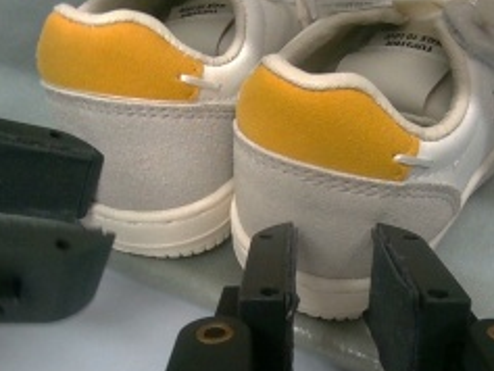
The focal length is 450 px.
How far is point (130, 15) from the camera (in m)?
0.103
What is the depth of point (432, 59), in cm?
10.0
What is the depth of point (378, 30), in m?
0.109
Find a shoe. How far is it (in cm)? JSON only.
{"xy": [386, 107], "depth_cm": 8.1}
